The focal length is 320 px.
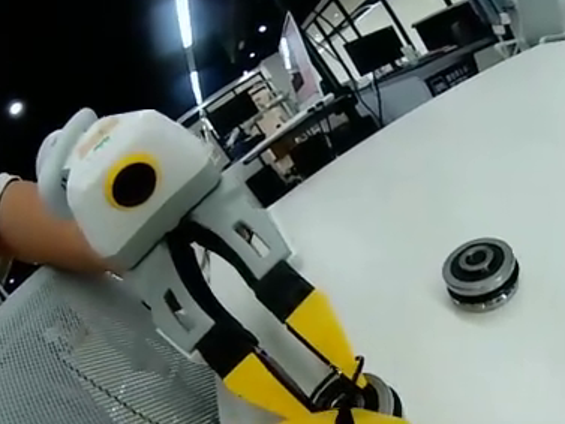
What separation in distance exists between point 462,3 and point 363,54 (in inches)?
41.12

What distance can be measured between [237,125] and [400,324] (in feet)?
10.861

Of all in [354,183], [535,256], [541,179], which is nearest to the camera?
[535,256]

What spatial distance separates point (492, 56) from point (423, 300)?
2.354 meters

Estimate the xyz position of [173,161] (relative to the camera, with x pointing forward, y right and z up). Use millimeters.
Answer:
(141, -51, 25)

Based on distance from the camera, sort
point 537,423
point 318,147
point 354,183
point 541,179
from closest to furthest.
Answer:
point 537,423 < point 541,179 < point 354,183 < point 318,147

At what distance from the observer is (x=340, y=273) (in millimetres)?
257

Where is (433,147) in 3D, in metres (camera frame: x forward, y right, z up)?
(0.380, 0.195, 0.091)

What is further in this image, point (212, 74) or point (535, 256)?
point (212, 74)

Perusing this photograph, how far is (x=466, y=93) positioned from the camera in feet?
1.788

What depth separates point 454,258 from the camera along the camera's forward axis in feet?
0.514

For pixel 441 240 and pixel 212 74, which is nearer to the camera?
pixel 441 240

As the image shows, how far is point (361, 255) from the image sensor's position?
0.259 metres

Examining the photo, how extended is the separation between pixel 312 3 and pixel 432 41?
228.5 centimetres

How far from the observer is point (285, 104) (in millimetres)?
4401

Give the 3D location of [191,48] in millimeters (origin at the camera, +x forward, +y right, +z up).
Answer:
(3478, -1191, 2046)

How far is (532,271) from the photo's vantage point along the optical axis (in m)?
0.130

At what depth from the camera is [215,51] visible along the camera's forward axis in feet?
13.251

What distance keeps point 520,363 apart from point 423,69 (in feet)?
6.968

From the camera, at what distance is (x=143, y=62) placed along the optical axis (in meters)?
3.380

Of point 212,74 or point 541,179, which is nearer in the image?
point 541,179

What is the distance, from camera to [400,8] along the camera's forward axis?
305.7 centimetres

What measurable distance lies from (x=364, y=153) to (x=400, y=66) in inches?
81.89
